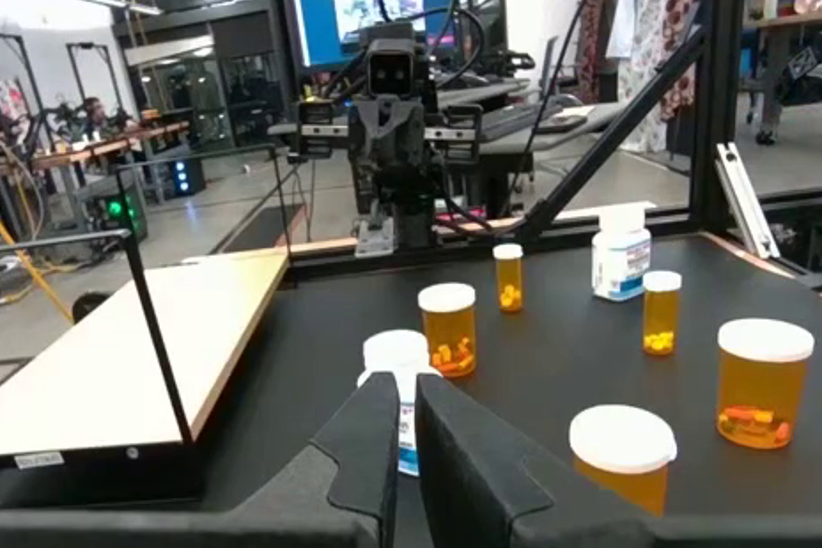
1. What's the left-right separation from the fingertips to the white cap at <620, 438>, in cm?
right 11.5
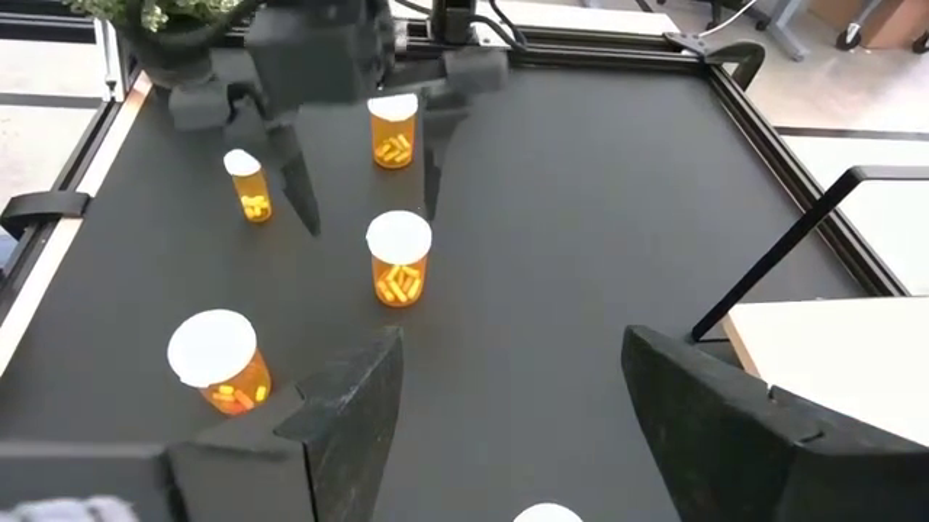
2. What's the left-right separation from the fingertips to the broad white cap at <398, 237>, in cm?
left 5.9
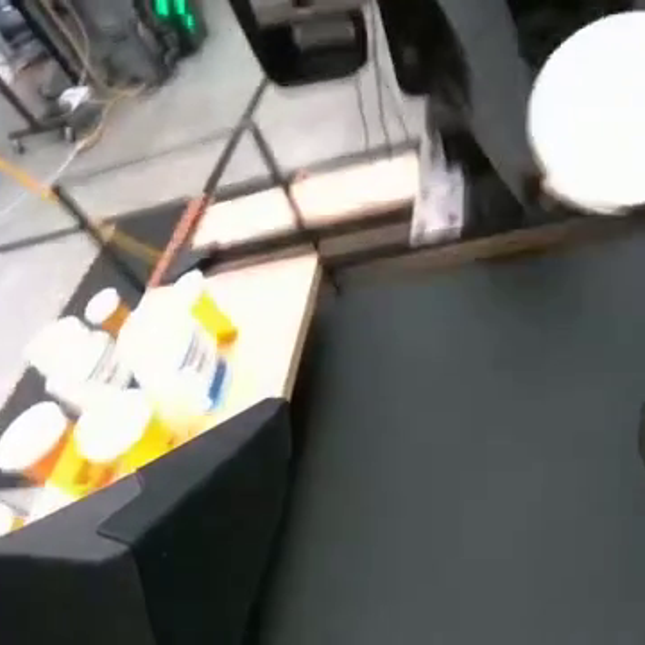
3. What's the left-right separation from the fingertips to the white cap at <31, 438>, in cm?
left 26.5
